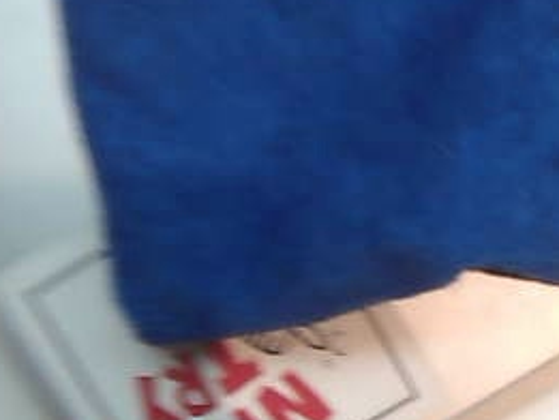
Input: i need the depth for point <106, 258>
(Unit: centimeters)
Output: 28 centimeters
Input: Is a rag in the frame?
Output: yes
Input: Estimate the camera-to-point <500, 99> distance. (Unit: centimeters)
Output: 23 centimeters
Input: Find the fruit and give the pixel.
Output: not in view
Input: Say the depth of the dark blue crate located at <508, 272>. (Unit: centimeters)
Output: not in the image
